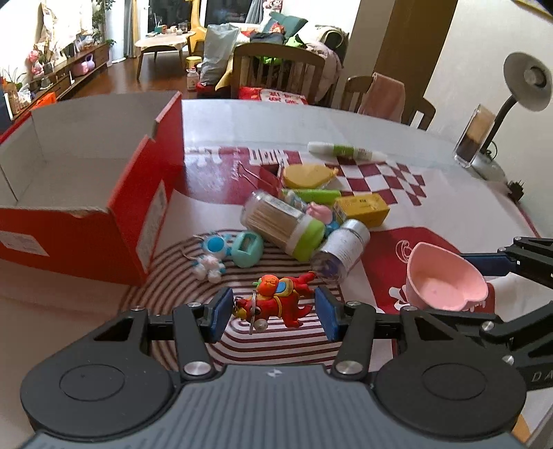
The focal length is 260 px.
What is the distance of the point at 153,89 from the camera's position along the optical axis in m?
2.25

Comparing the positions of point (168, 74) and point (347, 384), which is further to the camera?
point (168, 74)

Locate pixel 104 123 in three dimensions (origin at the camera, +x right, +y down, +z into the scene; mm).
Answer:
(-236, -149, 283)

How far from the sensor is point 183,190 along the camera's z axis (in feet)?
1.02

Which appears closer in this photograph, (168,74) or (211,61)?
(211,61)

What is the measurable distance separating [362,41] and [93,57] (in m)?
3.39

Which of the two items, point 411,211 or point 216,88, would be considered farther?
point 216,88

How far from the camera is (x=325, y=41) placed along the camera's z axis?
154.6 cm

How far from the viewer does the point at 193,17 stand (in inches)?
118.00

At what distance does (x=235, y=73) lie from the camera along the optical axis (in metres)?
1.07

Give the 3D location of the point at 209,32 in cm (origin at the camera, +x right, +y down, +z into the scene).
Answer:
(-57.1, -175.2, 174.1)

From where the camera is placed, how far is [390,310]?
0.24 m

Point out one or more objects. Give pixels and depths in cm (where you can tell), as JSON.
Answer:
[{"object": "red shoebox", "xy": [86, 193], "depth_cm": 27.6}, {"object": "lamp", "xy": [525, 82]}]

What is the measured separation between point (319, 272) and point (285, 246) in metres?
0.04

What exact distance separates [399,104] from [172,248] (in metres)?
1.04

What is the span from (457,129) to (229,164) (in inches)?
40.30

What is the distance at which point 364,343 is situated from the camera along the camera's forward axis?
0.240ft

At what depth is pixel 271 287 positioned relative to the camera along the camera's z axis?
0.15m
